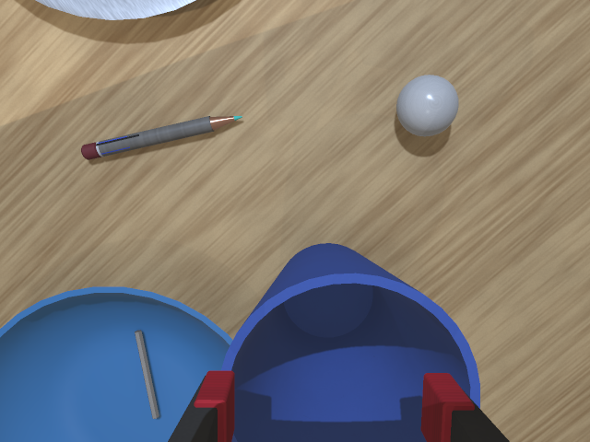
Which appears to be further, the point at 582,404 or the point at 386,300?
the point at 582,404

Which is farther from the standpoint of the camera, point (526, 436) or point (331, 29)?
point (526, 436)

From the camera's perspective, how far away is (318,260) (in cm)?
16.9

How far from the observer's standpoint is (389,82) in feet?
0.752

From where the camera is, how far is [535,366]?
248 mm

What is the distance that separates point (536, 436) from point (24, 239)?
0.311 metres

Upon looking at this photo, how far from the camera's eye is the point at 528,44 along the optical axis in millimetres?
226

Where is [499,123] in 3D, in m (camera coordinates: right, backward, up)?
(0.107, -0.231, 0.051)

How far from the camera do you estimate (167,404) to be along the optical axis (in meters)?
0.251

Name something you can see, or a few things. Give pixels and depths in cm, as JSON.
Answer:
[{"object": "pen", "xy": [155, 136], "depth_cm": 22.7}, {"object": "cup", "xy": [341, 354], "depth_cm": 22.6}, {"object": "bowl", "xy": [99, 366], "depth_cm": 24.8}, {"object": "ball", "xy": [427, 105], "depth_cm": 20.2}]

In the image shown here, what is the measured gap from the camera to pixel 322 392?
19.5cm

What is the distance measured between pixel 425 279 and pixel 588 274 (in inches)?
3.50

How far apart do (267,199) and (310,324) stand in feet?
0.239

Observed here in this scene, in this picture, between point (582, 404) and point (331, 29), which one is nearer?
point (331, 29)

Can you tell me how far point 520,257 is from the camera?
0.789 ft

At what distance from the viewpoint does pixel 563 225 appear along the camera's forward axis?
0.238 m

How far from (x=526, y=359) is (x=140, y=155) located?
0.795 ft

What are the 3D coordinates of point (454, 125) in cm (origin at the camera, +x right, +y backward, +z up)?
(8.4, -23.2, 5.0)
